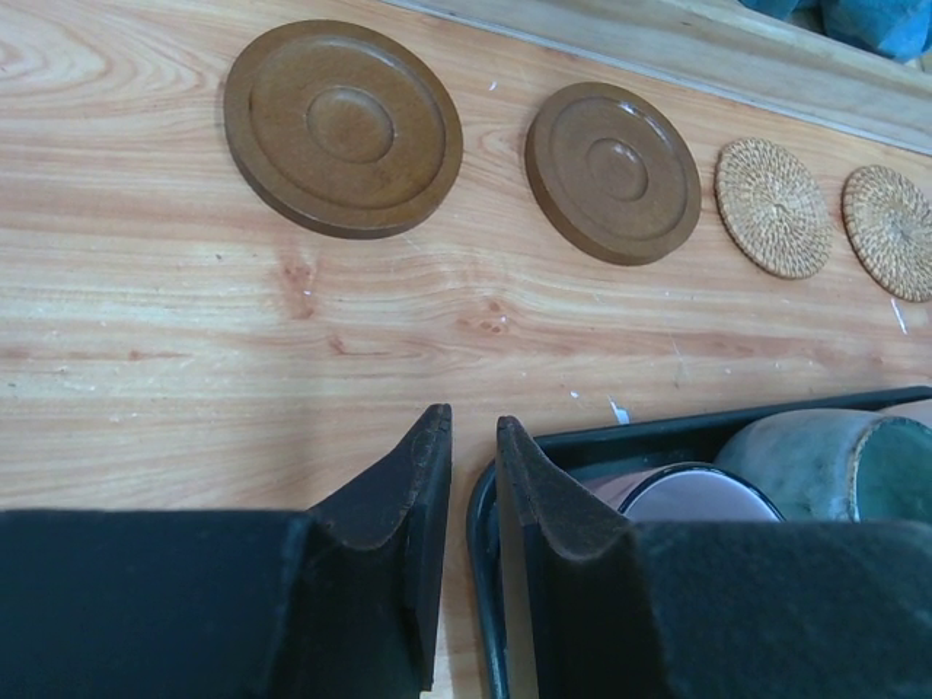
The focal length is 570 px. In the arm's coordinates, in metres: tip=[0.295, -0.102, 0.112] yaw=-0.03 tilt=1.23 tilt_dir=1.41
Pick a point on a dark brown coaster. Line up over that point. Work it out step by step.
Dark brown coaster: at (344, 134)
Going straight down, the gripper lands at: (389, 470)
Gap right in the picture ≈ -0.035 m
Gap up in the picture ≈ 0.149 m
Picture right, in the arm's axes = (cos(yaw), sin(yaw)) = (cos(-0.03), sin(-0.03)) = (1.000, -0.030)
Picture up, in the arm's axes = (-sin(yaw), cos(yaw)) = (0.030, 1.000)
Move = gap right × picture right + gap up × picture up = -0.035 × (1.000, -0.030) + 0.149 × (0.030, 1.000) = (-0.031, 0.150) m
Target = tip + move = (0.295, -0.102) + (-0.031, 0.150) = (0.264, 0.048) m
Distance to move = √((-0.031)² + 0.150²) = 0.153 m
Lined up before moving (within 0.02 m)? 0.153 ≥ 0.02, so no
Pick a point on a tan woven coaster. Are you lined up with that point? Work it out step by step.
Tan woven coaster: at (889, 214)
Going straight down, the gripper lands at: (389, 470)
Gap right in the picture ≈ 0.351 m
Gap up in the picture ≈ 0.207 m
Picture right, in the arm's axes = (cos(yaw), sin(yaw)) = (cos(-0.03), sin(-0.03)) = (1.000, -0.030)
Picture up, in the arm's axes = (-sin(yaw), cos(yaw)) = (0.030, 1.000)
Move = gap right × picture right + gap up × picture up = 0.351 × (1.000, -0.030) + 0.207 × (0.030, 1.000) = (0.357, 0.196) m
Target = tip + move = (0.295, -0.102) + (0.357, 0.196) = (0.652, 0.094) m
Distance to move = √(0.357² + 0.196²) = 0.407 m
Lined up (within 0.02 m)? 0.407 ≥ 0.02, so no
